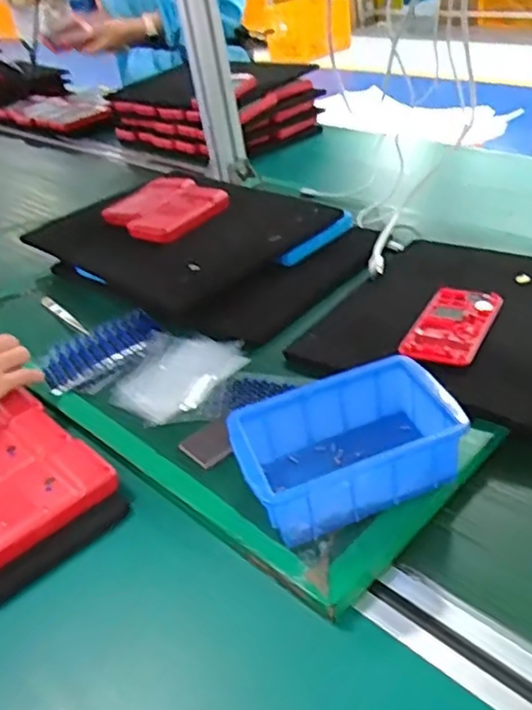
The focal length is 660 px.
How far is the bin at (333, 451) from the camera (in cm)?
46.8
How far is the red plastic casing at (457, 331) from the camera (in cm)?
59.8
